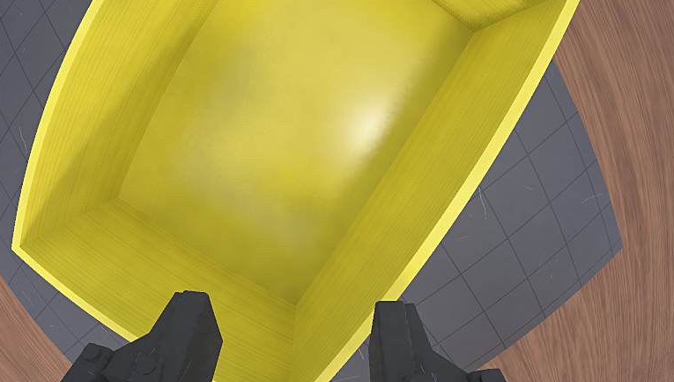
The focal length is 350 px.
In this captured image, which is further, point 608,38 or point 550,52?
point 608,38

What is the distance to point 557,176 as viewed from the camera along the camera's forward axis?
0.198 metres

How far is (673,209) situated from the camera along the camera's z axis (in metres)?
0.214

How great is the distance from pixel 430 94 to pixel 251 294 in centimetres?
14.8

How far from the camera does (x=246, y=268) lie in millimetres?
196

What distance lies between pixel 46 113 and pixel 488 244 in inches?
9.30

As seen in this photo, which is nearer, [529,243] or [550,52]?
[550,52]

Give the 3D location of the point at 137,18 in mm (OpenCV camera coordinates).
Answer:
(-76, -66, 106)

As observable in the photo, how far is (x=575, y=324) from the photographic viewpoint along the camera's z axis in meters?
0.229

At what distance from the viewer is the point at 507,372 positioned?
0.234 meters

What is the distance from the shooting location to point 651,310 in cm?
23.8

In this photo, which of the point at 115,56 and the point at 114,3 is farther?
the point at 115,56

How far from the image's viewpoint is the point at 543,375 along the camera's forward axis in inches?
9.42

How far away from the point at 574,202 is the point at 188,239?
0.252 meters

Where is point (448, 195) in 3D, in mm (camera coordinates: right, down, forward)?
(35, 1, 107)

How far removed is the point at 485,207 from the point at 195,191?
171mm

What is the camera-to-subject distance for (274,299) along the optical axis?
0.639 ft
